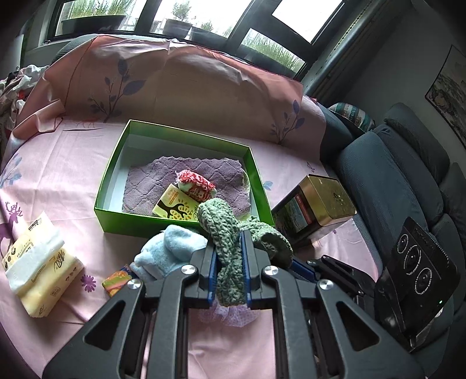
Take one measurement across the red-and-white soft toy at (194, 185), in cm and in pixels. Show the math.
True span ≈ 3.8 cm
Edges: (188, 195), (202, 176)
Apparent span = √((202 − 188)² + (195 − 176)²) = 24 px
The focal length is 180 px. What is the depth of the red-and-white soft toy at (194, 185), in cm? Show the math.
Depth = focal length × true span / apparent span = 180 × 3.8 / 24 = 28.5 cm
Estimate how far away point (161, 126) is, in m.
0.313
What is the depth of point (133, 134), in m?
0.311
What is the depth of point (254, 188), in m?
0.358
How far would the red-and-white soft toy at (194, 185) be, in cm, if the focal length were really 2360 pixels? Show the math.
Depth = focal length × true span / apparent span = 2360 × 3.8 / 24 = 373.7 cm
